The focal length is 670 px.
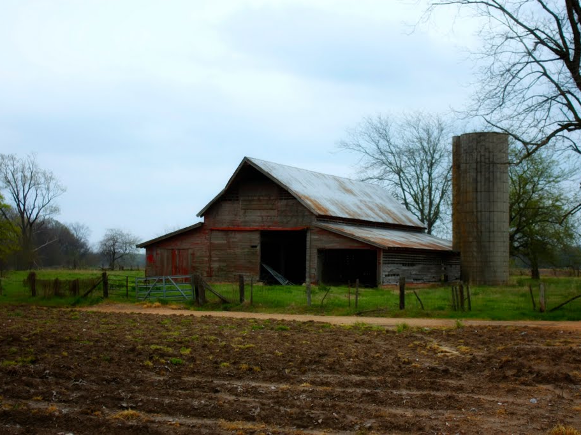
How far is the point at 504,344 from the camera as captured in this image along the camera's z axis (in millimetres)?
14675

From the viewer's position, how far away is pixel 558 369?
12034mm

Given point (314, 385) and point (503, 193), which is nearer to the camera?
point (314, 385)

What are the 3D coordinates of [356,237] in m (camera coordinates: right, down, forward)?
(3.27, 0.97, 32.99)

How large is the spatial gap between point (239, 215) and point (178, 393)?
88.5 feet

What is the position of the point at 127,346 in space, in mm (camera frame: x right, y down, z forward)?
(-3382, 2669, 13890)

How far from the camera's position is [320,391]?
33.9ft

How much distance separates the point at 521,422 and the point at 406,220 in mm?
38215

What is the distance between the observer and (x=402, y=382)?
1098cm

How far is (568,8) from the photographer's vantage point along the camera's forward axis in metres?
21.0

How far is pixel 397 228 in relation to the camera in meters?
44.5

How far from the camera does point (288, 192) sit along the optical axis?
3609 cm

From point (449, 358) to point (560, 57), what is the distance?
12.8 meters

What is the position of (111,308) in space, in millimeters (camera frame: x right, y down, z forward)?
(-6713, 3417, 25123)

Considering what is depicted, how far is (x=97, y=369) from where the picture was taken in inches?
456

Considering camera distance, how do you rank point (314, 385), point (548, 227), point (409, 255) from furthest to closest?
1. point (548, 227)
2. point (409, 255)
3. point (314, 385)

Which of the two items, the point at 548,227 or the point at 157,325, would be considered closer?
the point at 157,325

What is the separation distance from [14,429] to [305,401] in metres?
3.89

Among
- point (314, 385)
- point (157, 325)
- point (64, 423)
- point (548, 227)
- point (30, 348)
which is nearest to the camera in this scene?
point (64, 423)

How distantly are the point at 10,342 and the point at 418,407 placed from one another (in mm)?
8908

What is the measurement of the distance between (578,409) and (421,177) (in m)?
50.0

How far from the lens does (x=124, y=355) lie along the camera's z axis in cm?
1289

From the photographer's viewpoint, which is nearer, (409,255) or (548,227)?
(409,255)
